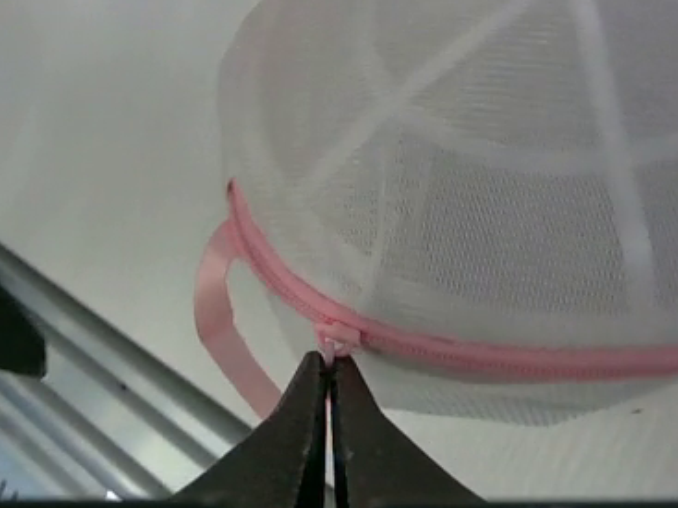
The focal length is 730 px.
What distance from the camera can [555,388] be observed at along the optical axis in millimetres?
258

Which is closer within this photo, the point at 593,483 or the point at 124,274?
the point at 593,483

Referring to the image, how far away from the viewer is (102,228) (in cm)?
36.7

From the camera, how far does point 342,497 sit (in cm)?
7.8

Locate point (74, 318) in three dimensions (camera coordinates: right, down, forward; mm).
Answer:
(-138, 34, 375)

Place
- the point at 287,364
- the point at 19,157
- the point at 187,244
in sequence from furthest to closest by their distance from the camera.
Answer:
the point at 19,157 → the point at 187,244 → the point at 287,364

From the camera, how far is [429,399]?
0.908 feet

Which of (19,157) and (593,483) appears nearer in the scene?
(593,483)

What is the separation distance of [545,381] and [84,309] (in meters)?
0.236

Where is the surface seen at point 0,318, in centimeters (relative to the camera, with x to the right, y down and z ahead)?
(-8.9, 1.7, 18.8)

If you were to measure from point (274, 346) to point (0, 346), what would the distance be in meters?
0.142

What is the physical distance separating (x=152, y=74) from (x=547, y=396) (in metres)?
0.237

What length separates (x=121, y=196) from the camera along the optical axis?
361 millimetres

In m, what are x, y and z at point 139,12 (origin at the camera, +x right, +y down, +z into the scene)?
(-0.099, -0.120, 0.359)

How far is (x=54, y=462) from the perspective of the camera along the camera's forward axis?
0.374 metres

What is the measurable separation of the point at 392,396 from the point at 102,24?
0.241m

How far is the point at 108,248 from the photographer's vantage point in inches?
14.35

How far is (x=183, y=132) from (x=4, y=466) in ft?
0.693

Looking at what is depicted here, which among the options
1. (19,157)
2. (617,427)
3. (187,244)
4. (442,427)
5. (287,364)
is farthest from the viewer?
(19,157)

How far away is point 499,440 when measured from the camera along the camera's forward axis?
269 mm

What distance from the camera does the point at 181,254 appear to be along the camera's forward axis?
1.124ft

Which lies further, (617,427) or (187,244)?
(187,244)

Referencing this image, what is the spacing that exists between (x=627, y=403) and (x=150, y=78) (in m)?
0.259
